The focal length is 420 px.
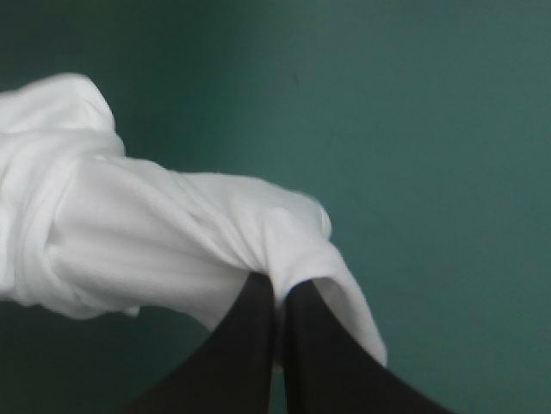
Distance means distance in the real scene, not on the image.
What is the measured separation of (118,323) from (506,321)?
289 mm

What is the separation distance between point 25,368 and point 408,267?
300 millimetres

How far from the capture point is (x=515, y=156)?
1.055 ft

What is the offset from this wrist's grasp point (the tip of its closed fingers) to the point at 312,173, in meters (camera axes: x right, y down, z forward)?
(0.028, -0.042, 0.207)

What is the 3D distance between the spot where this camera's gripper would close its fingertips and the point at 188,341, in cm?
23.1

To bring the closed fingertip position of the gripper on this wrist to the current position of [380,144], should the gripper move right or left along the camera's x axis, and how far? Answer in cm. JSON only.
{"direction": "right", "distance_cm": 8.1}

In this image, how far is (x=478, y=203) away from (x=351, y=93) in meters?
0.126

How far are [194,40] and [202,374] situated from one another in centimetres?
31.1

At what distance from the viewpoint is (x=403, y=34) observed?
32.9cm

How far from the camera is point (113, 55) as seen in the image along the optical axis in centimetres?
34.2

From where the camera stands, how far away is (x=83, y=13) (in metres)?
0.344

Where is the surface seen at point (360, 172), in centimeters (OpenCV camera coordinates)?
(6.6, -1.1, 32.8)

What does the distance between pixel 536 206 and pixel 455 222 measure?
2.34 inches

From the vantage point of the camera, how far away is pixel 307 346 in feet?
0.262

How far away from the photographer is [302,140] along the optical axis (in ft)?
1.086

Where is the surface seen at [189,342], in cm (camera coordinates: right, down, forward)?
(-6.4, 11.9, 32.6)

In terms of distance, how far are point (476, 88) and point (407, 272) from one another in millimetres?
149

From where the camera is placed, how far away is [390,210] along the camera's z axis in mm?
325

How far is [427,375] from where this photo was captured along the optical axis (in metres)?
0.314

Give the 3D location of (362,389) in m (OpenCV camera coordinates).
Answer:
(0.014, 0.031, 0.066)

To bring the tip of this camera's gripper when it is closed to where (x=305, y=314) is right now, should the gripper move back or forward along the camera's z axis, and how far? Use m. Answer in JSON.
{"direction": "back", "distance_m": 0.031}

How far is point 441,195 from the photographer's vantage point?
0.324 metres
